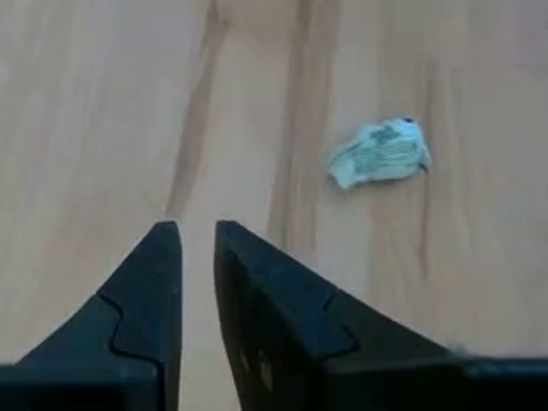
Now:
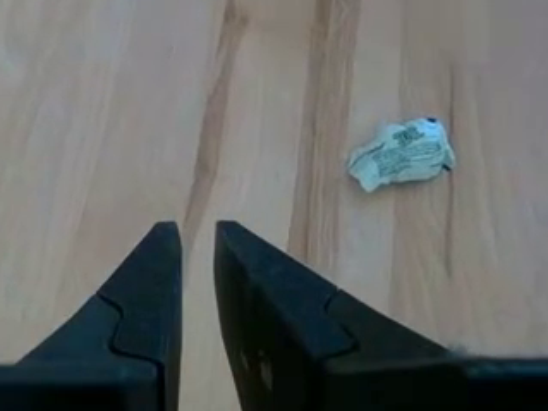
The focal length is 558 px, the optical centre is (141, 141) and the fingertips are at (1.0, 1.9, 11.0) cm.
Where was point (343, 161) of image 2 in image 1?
[321, 159]
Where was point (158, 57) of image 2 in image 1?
[142, 58]
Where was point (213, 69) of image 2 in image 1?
[196, 69]
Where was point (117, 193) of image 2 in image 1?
[100, 190]
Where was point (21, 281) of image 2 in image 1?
[3, 275]
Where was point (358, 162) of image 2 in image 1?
[336, 160]
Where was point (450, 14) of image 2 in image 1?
[428, 18]
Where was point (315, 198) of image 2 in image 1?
[293, 195]
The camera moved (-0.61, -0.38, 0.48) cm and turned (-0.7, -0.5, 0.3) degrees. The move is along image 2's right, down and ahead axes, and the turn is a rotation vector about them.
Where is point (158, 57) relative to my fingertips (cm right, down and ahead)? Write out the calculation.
Match in image 1: (142, 58)
Lens distortion: small
With the camera's turn undone = (142, 58) rotated by (0.7, 0.5, -0.3) degrees = (146, 51)
Disparity in x = 146 - 158 = -12 px
Pixels from centre = 146 - 141 = 5 px
Depth = (focal length * move right - pixels from centre * move ahead) / disparity = (558 * (-0.61) - 5 * 0.48) / (-12) = (-340.38 - 2.4) / (-12) = -342.78 / (-12) = 28.6 cm
Right of the camera = (x - centre x) * depth / focal length = (158 - 141) * 28.6 / 558 = 0.9 cm
Down from the camera = (y - centre y) * depth / focal length = (57 - 141) * 28.6 / 558 = -4.3 cm
From the fingertips = (right, down, depth) - fingertips = (0.9, -4.3, 28.6) - (1.0, 1.9, 11.0) = (-0.1, -6.2, 17.6) cm
Between the fingers? no
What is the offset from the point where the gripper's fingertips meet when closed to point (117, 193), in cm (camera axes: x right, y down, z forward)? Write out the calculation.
Match in image 1: (100, 190)
Lens distortion: small
With the camera's turn undone = (100, 190) rotated by (0.7, 0.5, -0.3) degrees = (105, 183)
Disparity in x = 105 - 117 = -12 px
Pixels from centre = 105 - 141 = -36 px
Depth = (focal length * move right - pixels from centre * move ahead) / disparity = (558 * (-0.61) - (-36) * 0.48) / (-12) = (-340.38 - (-17.28)) / (-12) = -323.1 / (-12) = 26.9 cm
Right of the camera = (x - centre x) * depth / focal length = (117 - 141) * 26.9 / 558 = -1.2 cm
Down from the camera = (y - centre y) * depth / focal length = (193 - 141) * 26.9 / 558 = 2.5 cm
From the fingertips = (right, down, depth) - fingertips = (-1.2, 2.5, 26.9) - (1.0, 1.9, 11.0) = (-2.2, 0.6, 15.9) cm
Between the fingers? no
